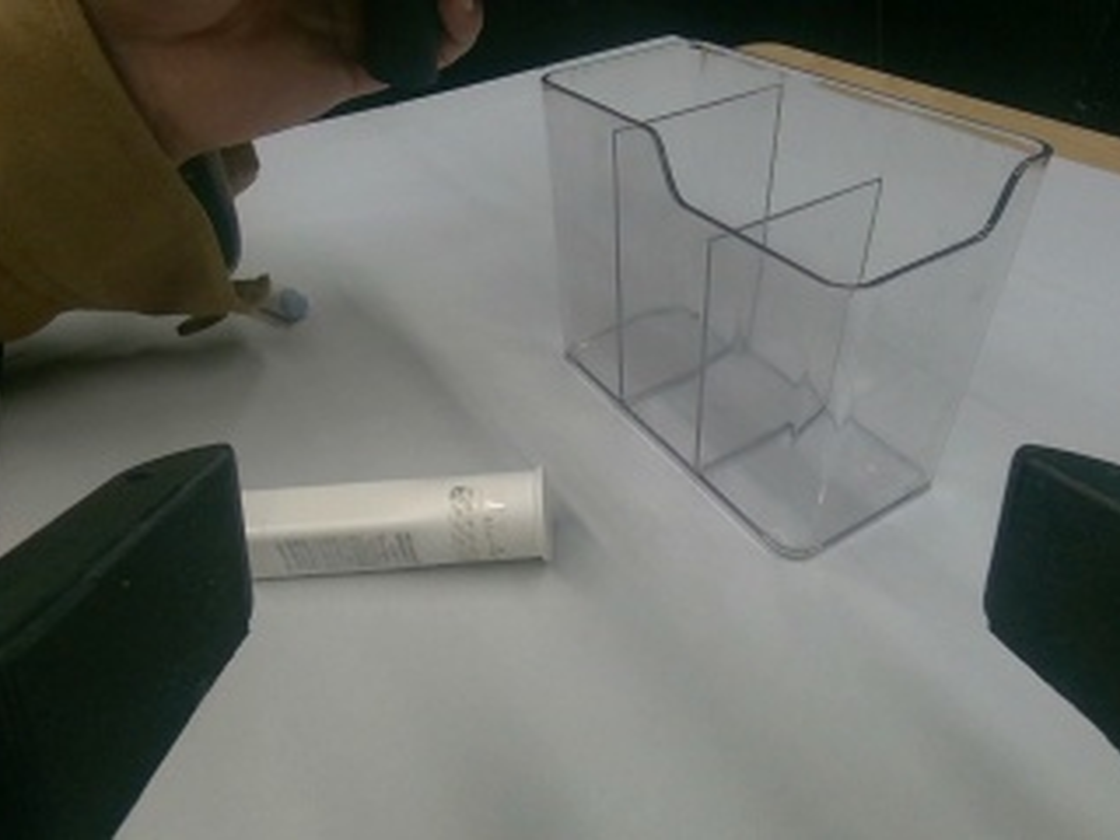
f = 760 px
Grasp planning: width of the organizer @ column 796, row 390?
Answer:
around 126 millimeters
